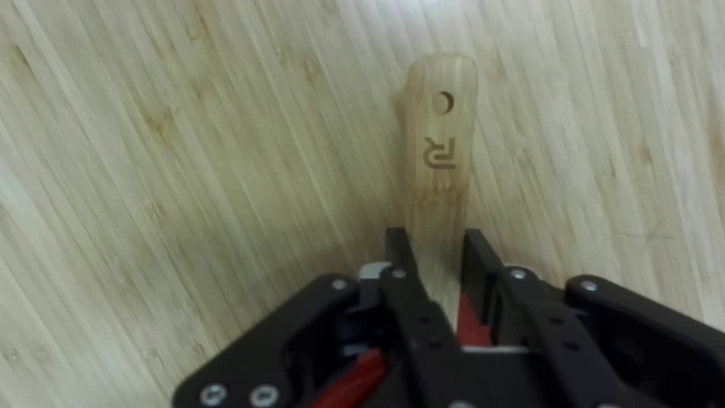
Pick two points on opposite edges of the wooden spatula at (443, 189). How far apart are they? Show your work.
Actual size ≈ 2.3 cm
Edge pixels: (406, 186), (467, 191)
Apparent size = √((467 − 406)² + (191 − 186)²) = 61 px
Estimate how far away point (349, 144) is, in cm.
18.6
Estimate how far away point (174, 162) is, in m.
0.192
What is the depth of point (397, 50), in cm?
17.6
